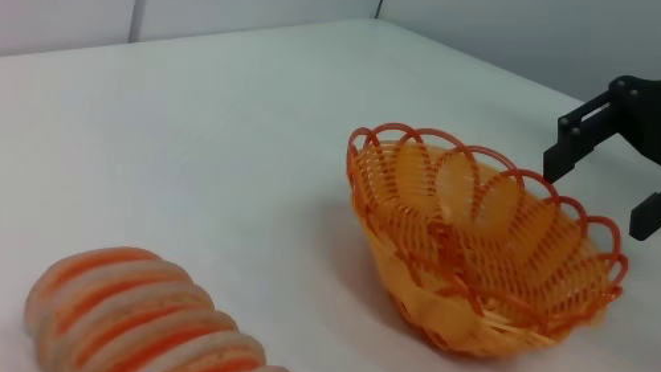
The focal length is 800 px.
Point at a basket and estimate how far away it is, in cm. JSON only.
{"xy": [493, 266], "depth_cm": 41.1}
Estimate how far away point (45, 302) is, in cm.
26.7
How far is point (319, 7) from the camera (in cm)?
81.4
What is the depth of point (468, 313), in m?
0.32
